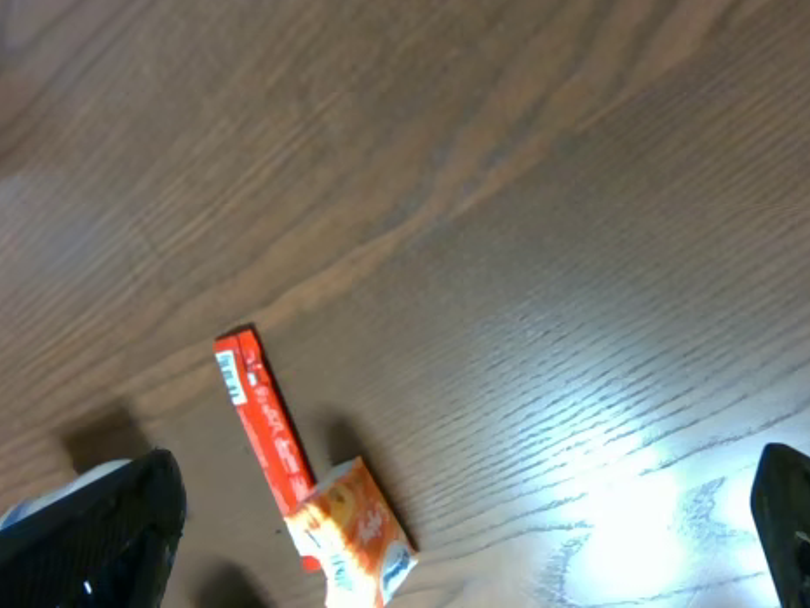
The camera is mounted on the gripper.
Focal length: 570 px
> For someone facing the lens head-on, which arm, left or right, would have to reach across their body to touch the red packet at (251, 389)?
a) left b) right
a
> If you pan a magnifier upward starting at the photo's bottom edge, which of the small crinkled packet at (345, 528) or the red packet at (251, 389) does it pass over first?
a) the red packet b) the small crinkled packet
b
